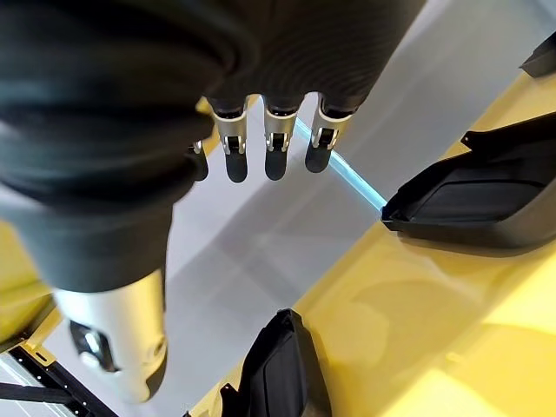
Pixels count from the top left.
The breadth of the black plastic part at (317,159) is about 14 mm.
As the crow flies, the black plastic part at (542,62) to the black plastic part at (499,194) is 245 mm.
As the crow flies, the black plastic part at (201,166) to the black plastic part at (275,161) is 48 mm.
